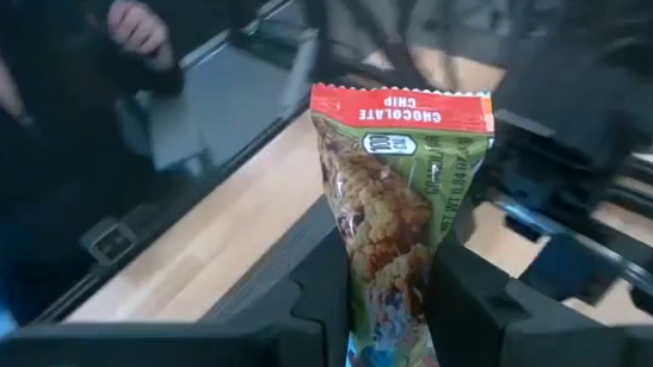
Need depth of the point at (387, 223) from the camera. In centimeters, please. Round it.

9 centimeters

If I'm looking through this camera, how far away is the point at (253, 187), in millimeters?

610 millimeters

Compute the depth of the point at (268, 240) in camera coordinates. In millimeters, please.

538 millimeters

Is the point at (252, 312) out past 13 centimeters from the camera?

no

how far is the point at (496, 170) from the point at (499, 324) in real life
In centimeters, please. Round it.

17 centimeters

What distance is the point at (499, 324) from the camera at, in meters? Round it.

0.06 meters

